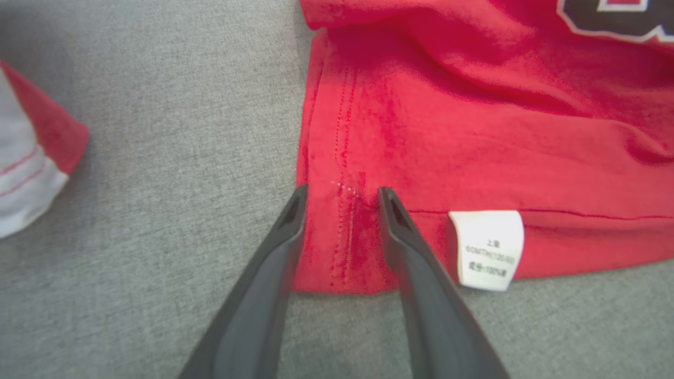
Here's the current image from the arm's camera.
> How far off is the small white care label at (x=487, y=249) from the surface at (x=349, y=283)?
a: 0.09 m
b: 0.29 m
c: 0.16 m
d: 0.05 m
d
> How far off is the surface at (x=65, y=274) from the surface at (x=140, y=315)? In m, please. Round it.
0.03 m.
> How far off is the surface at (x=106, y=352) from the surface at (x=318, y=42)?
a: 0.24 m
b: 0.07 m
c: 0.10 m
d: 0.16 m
d
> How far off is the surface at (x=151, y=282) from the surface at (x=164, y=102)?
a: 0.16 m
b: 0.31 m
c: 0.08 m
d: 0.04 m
c
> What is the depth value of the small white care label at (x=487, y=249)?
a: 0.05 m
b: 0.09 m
b
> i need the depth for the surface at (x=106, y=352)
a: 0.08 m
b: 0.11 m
a
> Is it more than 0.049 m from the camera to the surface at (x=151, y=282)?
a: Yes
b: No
a
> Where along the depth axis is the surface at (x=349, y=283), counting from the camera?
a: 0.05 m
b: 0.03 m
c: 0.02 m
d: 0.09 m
d
